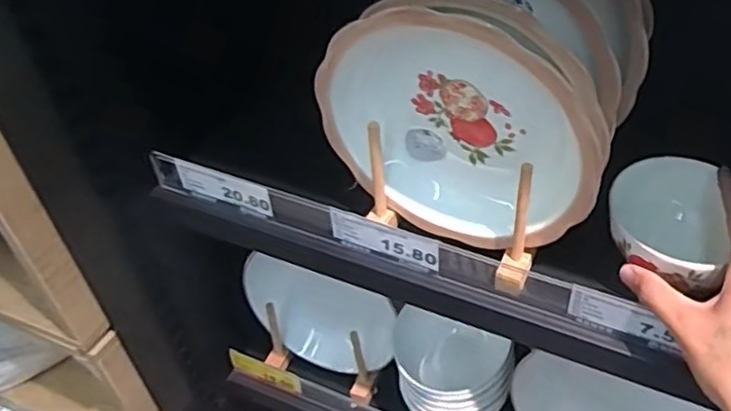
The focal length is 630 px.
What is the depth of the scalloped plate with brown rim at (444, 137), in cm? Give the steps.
Edge pixels: (322, 127), (608, 127)
Physical size ≈ 20.3 cm
Size in pixels = 608 - 322 = 286 px
Distance from the camera = focal length * physical size / size in pixels = 630 * 20.3 / 286 = 44.7 cm
